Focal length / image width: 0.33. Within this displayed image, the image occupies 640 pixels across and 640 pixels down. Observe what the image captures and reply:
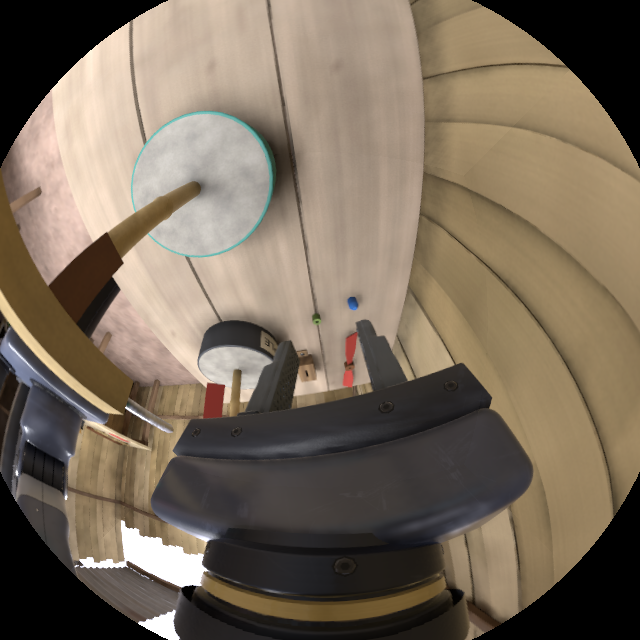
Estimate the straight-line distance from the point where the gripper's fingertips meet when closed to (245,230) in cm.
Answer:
15.3

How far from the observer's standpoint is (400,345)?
54.6 centimetres

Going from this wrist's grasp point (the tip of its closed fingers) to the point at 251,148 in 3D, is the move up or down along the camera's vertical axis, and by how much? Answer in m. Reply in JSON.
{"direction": "up", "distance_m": 0.177}

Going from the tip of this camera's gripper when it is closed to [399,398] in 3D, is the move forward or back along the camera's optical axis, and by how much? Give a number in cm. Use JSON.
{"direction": "back", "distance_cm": 9.8}

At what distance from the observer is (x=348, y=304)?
0.381 metres

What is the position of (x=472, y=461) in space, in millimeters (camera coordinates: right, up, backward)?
(33, -30, -30)

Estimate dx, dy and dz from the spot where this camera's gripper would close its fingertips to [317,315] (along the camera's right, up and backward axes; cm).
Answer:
(-0.9, 2.5, -24.1)

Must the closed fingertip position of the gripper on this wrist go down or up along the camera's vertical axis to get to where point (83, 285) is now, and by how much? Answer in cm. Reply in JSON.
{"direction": "up", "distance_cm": 3.1}

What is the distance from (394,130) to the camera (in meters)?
0.184

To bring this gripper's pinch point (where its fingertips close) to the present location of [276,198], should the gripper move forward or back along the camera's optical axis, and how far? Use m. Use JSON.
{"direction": "forward", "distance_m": 0.086}

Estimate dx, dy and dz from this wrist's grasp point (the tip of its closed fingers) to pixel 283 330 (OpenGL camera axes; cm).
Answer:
(-7.8, -0.4, -26.7)

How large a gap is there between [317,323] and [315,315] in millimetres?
15

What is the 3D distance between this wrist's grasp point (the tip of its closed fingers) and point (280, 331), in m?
0.281

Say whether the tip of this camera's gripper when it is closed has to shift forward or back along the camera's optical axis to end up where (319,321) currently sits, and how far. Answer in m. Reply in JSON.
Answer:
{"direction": "forward", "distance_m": 0.240}

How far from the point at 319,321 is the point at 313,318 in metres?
0.012

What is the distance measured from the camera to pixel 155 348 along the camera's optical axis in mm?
1488

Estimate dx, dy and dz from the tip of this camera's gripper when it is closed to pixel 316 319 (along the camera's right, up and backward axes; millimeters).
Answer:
(-11, 17, -235)

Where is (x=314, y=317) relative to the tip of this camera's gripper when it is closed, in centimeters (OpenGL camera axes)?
(-1.5, 2.1, -23.9)

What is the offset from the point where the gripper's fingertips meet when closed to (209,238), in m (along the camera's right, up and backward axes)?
(-0.130, 0.108, -0.052)
